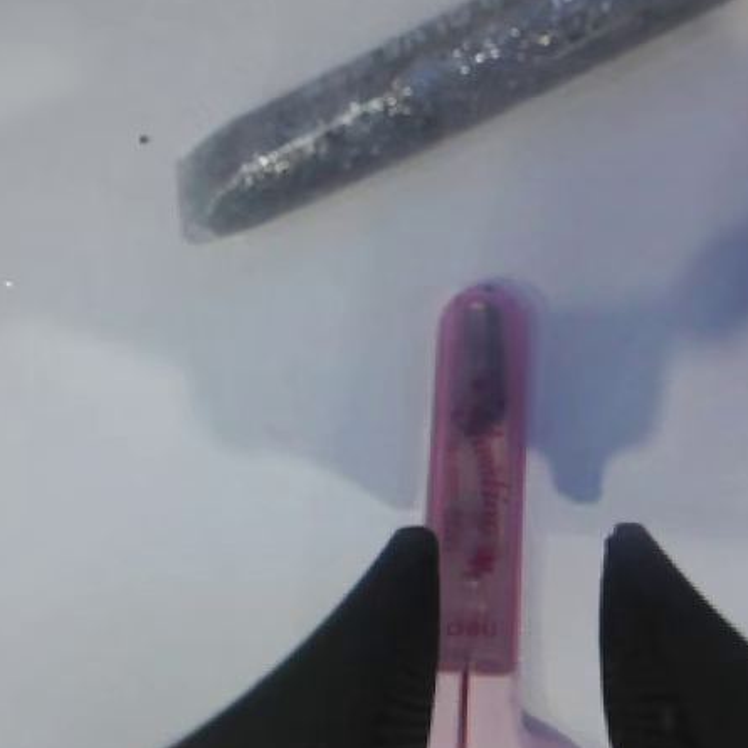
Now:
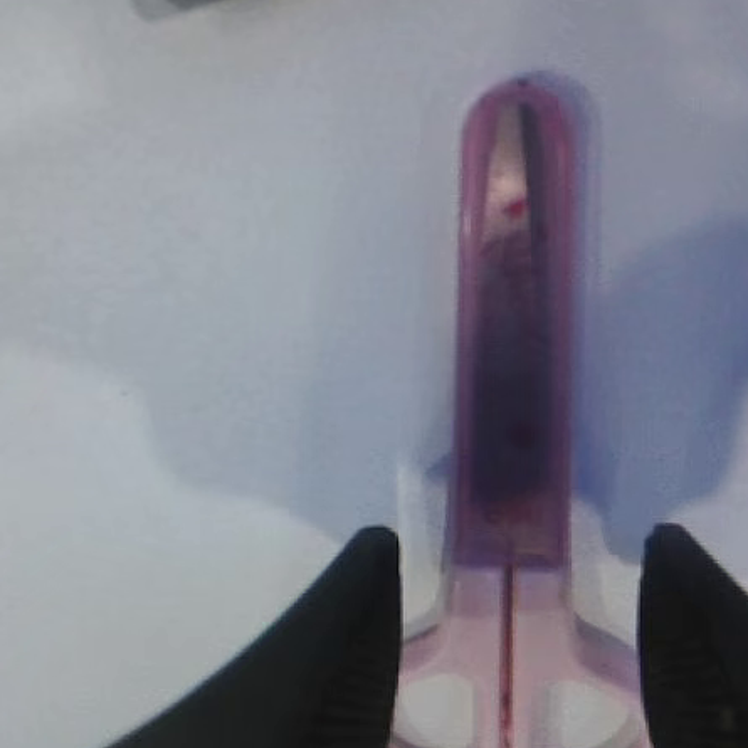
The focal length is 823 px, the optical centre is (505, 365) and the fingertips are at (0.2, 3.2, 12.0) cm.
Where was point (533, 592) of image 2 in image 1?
[486, 694]
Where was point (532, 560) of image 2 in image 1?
[486, 665]
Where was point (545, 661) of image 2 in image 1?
out of view
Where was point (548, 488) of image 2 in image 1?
[502, 604]
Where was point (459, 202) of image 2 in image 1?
[435, 378]
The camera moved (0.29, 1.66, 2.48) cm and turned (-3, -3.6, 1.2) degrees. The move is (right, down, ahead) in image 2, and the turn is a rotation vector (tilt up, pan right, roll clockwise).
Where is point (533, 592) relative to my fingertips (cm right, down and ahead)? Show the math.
Same point in image 1: (486, 694)
Lens distortion: small
Corrected for the turn = (486, 694) rotated by (3, 3.6, -1.2) degrees = (544, 645)
Disparity in y = 645 − 592 = 53 px
Pixels from centre = 645 − 365 = 280 px
Depth = (focal length × move down − pixels from centre × move ahead) ÷ disparity = (823 × 1.66 − 280 × 2.48) ÷ 53 = (1366.18 − 694.4) ÷ 53 = 671.78 ÷ 53 = 12.7 cm
Right of the camera = (x − centre x) × depth ÷ focal length = (533 − 505) × 12.7 ÷ 823 = 0.4 cm
Down from the camera = (y − centre y) × depth ÷ focal length = (592 − 365) × 12.7 ÷ 823 = 3.5 cm
Offset = (right, down, depth) − fingertips = (0.4, 3.5, 12.7) − (0.2, 3.2, 12.0) = (0.2, 0.3, 0.7) cm
Is that point where the fingertips would close? maybe
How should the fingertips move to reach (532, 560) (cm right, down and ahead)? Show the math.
Same point in image 1: (486, 665)
Lens distortion: small
Corrected for the turn = (486, 665) rotated by (3, 3.6, -1.2) degrees = (543, 617)
Disparity in y = 617 − 560 = 57 px
Pixels from centre = 617 − 365 = 252 px
Depth = (focal length × move down − pixels from centre × move ahead) ÷ disparity = (823 × 1.66 − 252 × 2.48) ÷ 57 = (1366.18 − 624.96) ÷ 57 = 741.22 ÷ 57 = 13.0 cm
Right of the camera = (x − centre x) × depth ÷ focal length = (532 − 505) × 13.0 ÷ 823 = 0.4 cm
Down from the camera = (y − centre y) × depth ÷ focal length = (560 − 365) × 13.0 ÷ 823 = 3.1 cm
Offset = (right, down, depth) − fingertips = (0.4, 3.1, 13.0) − (0.2, 3.2, 12.0) = (0.2, -0.1, 1.0) cm
Is that point where the fingertips would close? maybe
